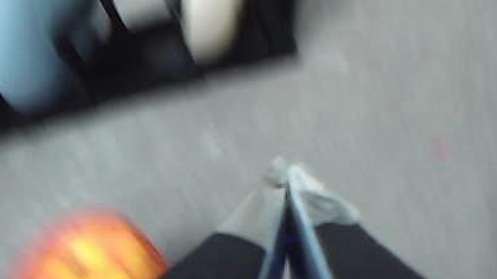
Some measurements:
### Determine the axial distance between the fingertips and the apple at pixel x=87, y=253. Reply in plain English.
For the fingertips to be even with the apple at pixel x=87, y=253, the arm must advance 10.0 cm.

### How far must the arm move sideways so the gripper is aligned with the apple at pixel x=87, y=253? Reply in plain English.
The lateral shift required before the jaws line up with the apple at pixel x=87, y=253 is 9.2 cm left.

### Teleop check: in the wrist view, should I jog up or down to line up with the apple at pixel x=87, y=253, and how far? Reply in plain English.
To bring the jaws onto the apple at pixel x=87, y=253 vertically in the wrist view, the gripper should travel 10.1 cm down.

